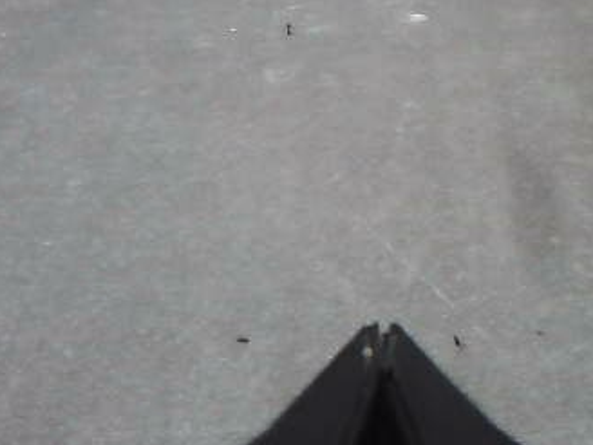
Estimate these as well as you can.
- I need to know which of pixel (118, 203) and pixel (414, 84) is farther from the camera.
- Pixel (414, 84).
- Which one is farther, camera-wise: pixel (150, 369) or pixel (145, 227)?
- Pixel (145, 227).
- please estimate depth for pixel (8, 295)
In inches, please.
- 12.4 inches.
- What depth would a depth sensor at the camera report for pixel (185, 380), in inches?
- 10.8 inches.
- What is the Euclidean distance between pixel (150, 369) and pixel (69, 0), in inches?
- 13.3 inches.
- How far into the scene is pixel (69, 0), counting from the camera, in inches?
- 21.2 inches.
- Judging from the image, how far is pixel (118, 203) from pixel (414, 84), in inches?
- 6.4 inches.
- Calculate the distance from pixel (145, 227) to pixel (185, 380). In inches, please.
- 3.4 inches.
